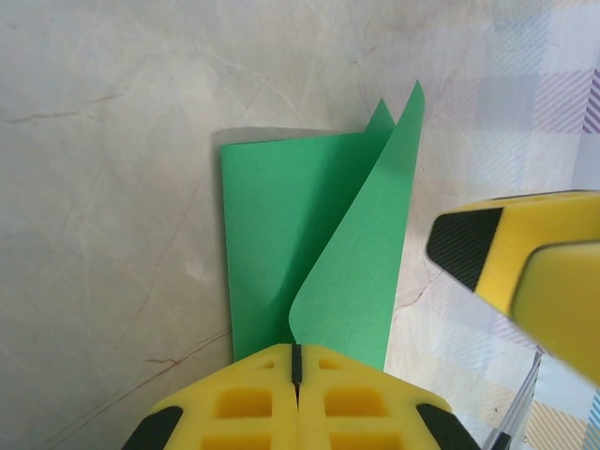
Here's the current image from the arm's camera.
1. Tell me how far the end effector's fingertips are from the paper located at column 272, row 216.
0.038 meters.
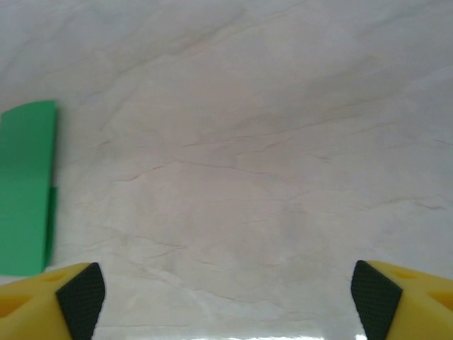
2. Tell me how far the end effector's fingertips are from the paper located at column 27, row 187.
0.316 meters.
